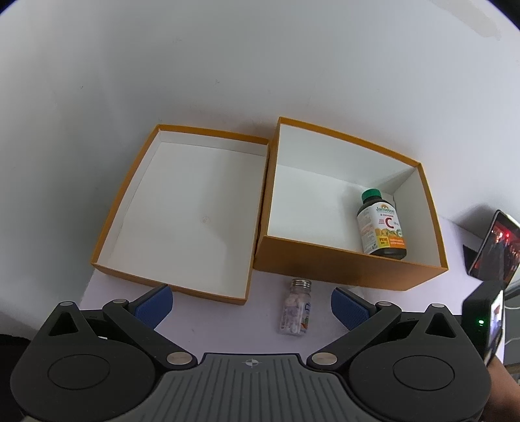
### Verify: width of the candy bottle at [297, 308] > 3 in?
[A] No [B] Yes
[A] No

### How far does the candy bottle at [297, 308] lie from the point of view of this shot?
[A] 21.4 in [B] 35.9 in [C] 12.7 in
[C] 12.7 in

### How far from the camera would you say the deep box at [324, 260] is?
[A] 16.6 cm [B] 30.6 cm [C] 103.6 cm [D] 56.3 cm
[B] 30.6 cm

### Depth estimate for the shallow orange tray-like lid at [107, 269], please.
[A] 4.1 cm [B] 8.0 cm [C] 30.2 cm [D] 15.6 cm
[C] 30.2 cm

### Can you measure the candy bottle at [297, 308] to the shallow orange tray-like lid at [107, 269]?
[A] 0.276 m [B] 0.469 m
[A] 0.276 m

